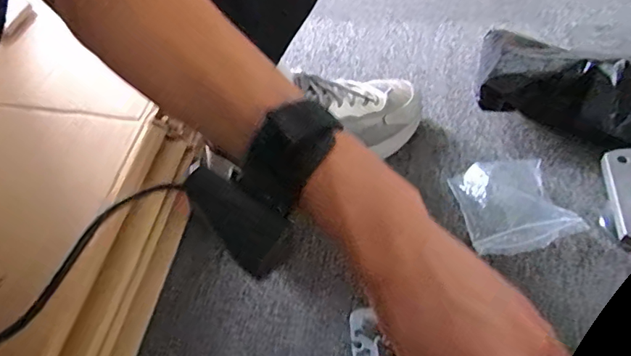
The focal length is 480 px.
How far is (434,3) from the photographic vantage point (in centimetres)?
79.0

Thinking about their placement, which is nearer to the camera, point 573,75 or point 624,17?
point 573,75

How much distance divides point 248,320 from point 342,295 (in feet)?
0.292

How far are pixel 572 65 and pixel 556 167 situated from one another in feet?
0.364

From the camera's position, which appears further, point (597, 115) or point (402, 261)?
point (597, 115)

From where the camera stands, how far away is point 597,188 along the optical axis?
0.506m

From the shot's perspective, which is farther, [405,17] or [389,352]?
[405,17]

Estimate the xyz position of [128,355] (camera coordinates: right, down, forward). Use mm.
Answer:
(-149, 141, 379)

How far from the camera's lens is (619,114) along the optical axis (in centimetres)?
51.2

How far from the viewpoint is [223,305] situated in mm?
443

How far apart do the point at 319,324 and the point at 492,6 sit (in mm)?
609

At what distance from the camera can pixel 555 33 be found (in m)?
0.731

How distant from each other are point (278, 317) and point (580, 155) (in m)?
0.376

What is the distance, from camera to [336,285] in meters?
0.447

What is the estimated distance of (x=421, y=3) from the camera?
2.578 ft

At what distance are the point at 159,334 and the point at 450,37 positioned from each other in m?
0.569

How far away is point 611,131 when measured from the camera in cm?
51.8

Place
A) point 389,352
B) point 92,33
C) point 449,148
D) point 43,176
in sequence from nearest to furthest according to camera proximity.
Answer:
point 92,33 < point 389,352 < point 43,176 < point 449,148

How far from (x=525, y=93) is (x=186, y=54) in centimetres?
42.3

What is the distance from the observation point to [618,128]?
0.514m

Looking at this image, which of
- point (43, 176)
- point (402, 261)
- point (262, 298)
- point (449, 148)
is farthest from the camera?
point (449, 148)

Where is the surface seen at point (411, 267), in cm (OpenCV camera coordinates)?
(4.8, 4.5, 24.0)

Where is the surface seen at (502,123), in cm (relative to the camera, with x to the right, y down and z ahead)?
(22.7, -6.6, 57.7)
